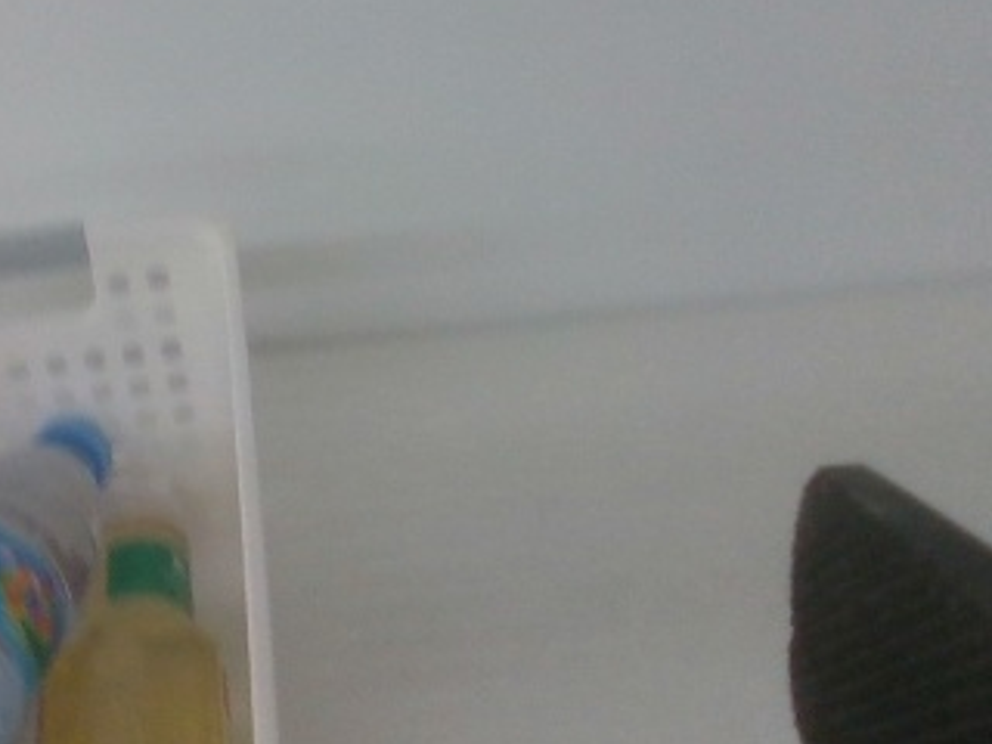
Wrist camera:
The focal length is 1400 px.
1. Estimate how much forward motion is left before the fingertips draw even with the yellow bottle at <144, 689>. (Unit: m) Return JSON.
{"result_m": 0.265}
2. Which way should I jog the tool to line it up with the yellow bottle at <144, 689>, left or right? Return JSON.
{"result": "left"}
